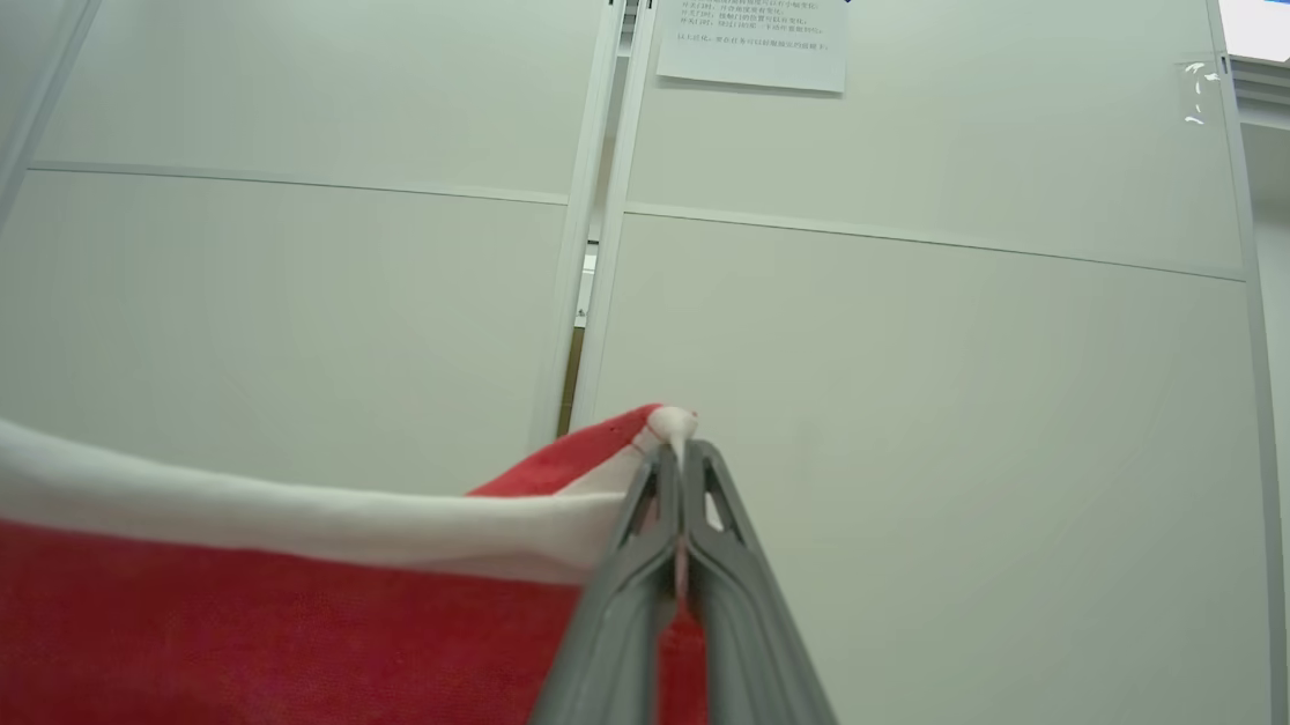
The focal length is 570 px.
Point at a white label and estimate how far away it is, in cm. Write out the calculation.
Position in the image: (738, 42)
Endpoints: (663, 42), (845, 46)
Size in the image = sqrt((845 - 663)^2 + (46 - 42)^2) = 182 px
Actual size: about 32.2 cm
Depth = focal length * actual size / size in the image = 570 * 32.2 / 182 = 100.8 cm
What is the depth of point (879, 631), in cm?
75.2
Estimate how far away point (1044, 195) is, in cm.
91.7
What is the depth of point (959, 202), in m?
0.917
